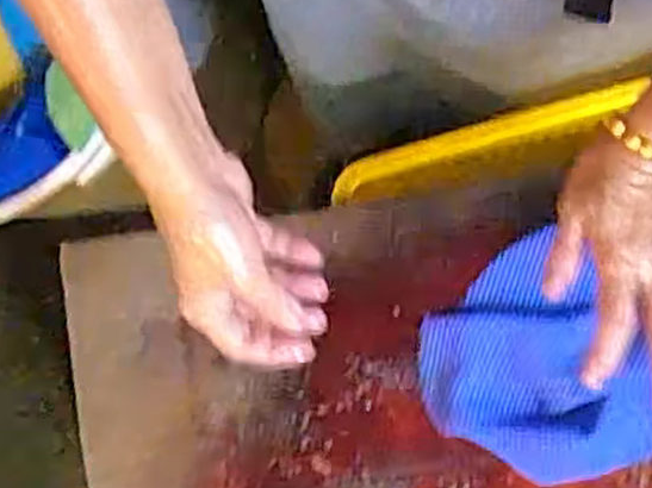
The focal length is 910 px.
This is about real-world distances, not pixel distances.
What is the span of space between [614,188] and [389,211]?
0.887 ft

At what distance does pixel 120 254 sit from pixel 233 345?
0.262m

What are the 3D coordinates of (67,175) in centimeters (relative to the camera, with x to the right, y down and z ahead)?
(-23.5, -6.5, 92.2)

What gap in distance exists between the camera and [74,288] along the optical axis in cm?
79.8

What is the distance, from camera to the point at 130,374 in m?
0.797

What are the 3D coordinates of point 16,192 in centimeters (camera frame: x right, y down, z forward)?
(-28.2, -5.0, 93.1)

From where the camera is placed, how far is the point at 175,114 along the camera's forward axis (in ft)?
1.646

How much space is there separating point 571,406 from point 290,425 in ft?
0.761

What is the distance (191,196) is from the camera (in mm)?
506

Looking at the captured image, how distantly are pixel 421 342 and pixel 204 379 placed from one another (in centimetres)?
18.4

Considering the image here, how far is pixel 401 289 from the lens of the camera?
758 millimetres

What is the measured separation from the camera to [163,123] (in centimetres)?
49.8

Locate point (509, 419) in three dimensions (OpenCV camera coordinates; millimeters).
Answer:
(146, 138, 702)

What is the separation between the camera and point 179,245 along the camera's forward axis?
0.521 m

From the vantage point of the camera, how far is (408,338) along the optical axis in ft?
2.457

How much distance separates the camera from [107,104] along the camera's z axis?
487 mm
